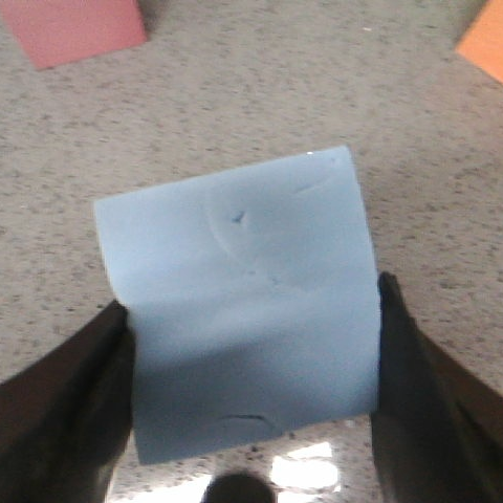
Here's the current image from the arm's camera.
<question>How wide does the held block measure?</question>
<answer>About 0.053 m.</answer>
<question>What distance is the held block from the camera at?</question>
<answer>About 0.107 m.</answer>
